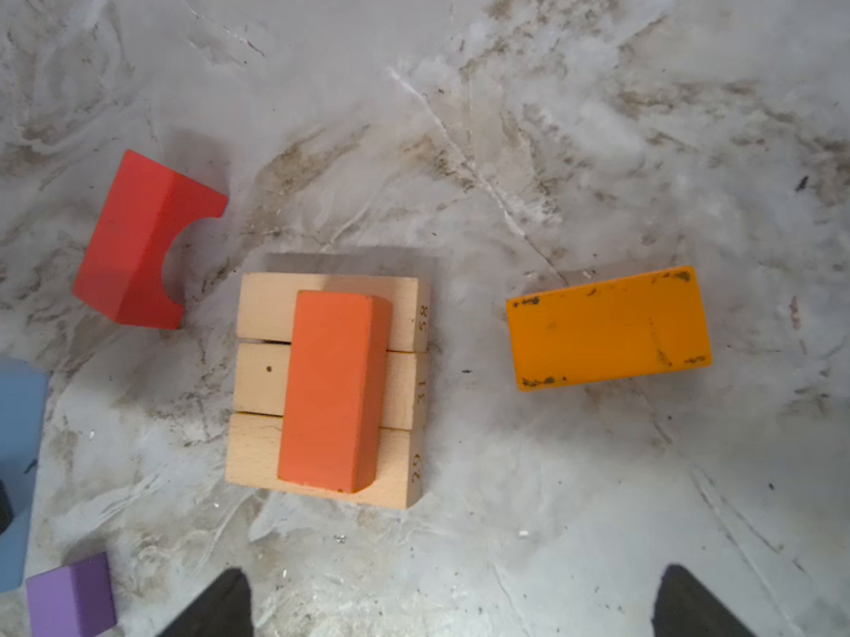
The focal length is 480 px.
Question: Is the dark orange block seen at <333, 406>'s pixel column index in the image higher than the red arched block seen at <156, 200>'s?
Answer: yes

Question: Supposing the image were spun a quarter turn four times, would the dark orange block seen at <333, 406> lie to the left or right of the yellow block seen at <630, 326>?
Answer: left

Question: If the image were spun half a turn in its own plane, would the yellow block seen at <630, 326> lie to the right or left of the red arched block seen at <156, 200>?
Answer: left

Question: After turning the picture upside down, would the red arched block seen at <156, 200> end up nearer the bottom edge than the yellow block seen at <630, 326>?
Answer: yes

